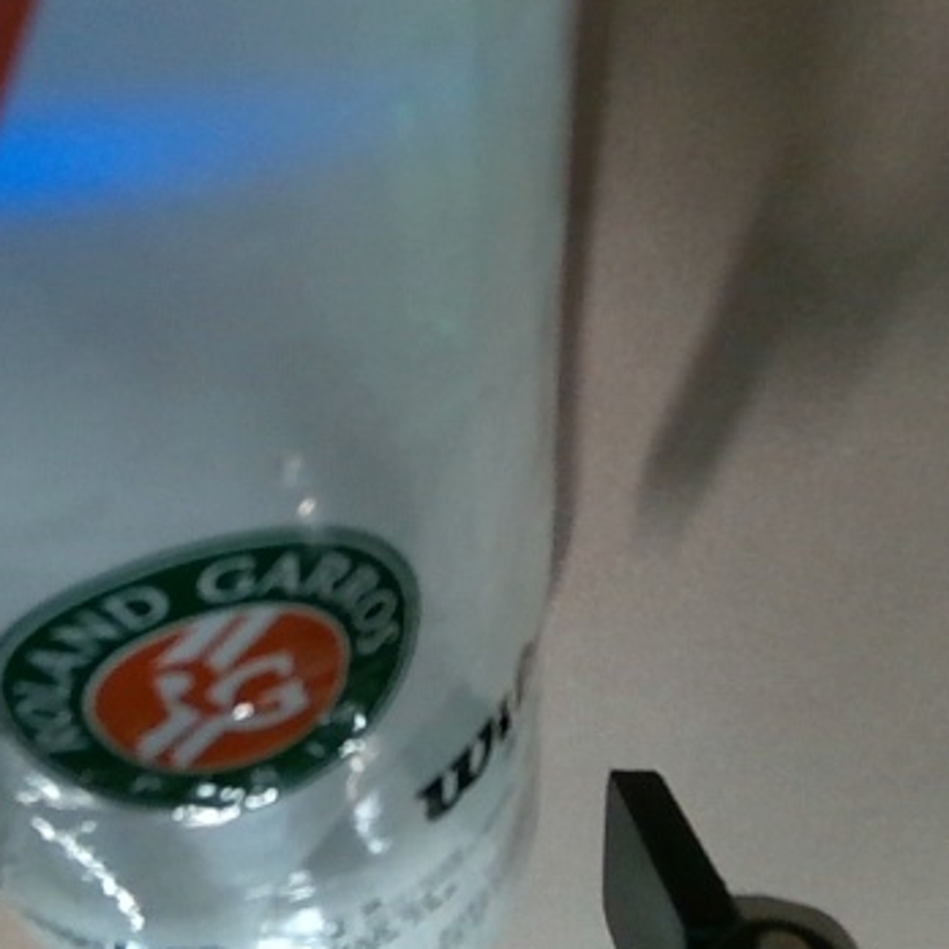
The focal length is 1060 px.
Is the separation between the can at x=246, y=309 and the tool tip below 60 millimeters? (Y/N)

N.

